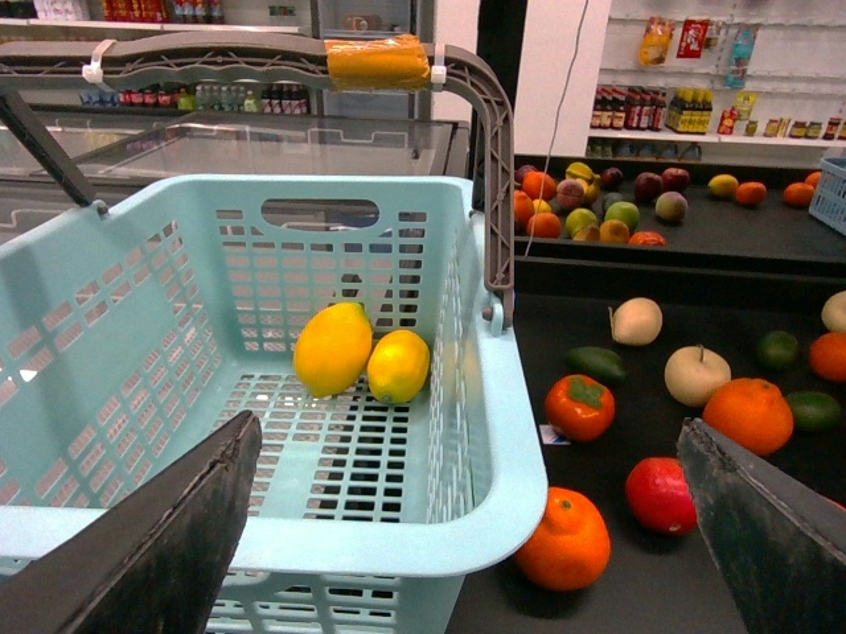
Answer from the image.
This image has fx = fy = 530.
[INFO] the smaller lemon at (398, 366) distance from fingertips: 14.1 inches.
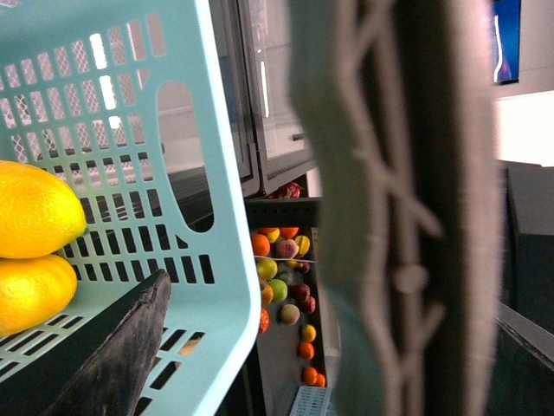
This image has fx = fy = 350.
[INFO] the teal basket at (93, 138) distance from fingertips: 8.7 inches.
